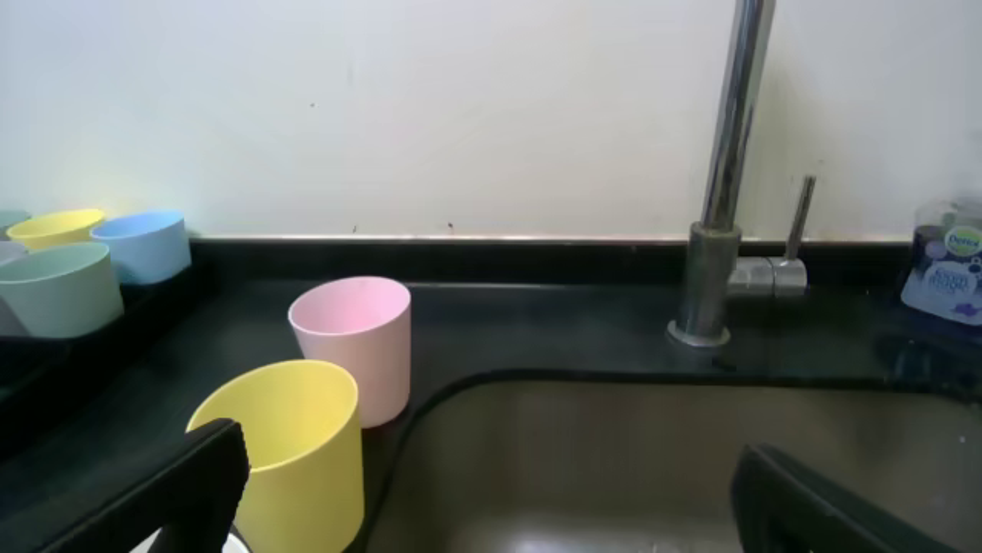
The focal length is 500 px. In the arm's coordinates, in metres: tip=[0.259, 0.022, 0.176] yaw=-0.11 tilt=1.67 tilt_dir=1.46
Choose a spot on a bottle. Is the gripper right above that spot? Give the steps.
Bottle: at (944, 269)
Where the gripper would land: below the image
Error right in the image ≈ 0.296 m
Error up in the image ≈ 0.263 m
Image right, in the arm's axes = (cos(yaw), sin(yaw)) = (cos(-0.11), sin(-0.11)) = (0.994, -0.110)
Image up, in the arm's axes = (-sin(yaw), cos(yaw)) = (0.110, 0.994)
Move = error right × image right + error up × image up = 0.296 × (0.994, -0.110) + 0.263 × (0.110, 0.994) = (0.323, 0.229) m
New position = tip + move = (0.259, 0.022) + (0.323, 0.229) = (0.582, 0.251) m
Distance to move = √(0.323² + 0.229²) = 0.396 m
Lined up (within 0.02 m)? 0.396 ≥ 0.02, so no
